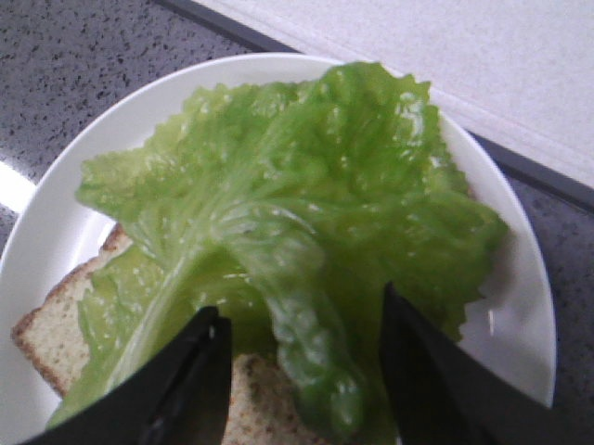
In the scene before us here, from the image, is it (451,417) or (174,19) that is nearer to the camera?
(451,417)

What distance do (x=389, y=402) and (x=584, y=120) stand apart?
0.119 meters

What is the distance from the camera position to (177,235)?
4.43 inches

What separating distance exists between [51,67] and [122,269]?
14.2 cm

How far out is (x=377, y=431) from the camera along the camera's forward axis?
0.322ft

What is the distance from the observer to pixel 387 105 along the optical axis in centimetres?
13.3

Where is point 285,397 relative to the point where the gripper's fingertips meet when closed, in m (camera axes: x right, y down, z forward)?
(-0.006, 0.023, 0.020)

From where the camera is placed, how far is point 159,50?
20.5 centimetres

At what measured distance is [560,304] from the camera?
14.9 cm

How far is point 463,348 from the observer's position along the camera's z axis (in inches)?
5.73

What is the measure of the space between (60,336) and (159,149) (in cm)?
7.4

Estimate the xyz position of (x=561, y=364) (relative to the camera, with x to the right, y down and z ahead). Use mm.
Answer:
(84, 48, 144)

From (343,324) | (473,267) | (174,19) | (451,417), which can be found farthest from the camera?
(174,19)

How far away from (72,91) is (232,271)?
148 millimetres

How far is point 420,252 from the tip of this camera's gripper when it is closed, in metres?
0.037

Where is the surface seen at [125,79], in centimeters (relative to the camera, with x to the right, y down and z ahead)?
(-7.5, -5.9, 20.4)

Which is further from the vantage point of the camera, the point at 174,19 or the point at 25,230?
the point at 174,19

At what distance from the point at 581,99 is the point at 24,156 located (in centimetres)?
22.2

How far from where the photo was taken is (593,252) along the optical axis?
15.1 centimetres

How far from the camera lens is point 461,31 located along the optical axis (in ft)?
0.571

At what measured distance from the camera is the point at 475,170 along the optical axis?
145 mm

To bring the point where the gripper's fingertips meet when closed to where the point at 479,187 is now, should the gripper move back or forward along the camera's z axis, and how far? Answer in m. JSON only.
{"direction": "forward", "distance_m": 0.026}

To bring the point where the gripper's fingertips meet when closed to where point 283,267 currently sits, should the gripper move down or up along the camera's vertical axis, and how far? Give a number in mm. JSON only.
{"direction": "up", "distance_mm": 20}

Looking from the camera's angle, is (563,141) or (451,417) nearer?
(451,417)

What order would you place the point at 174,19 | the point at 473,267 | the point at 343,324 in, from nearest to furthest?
the point at 343,324 < the point at 473,267 < the point at 174,19

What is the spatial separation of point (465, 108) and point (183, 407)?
137 millimetres

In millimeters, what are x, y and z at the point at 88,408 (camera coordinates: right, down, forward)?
(-32, 31, 72)
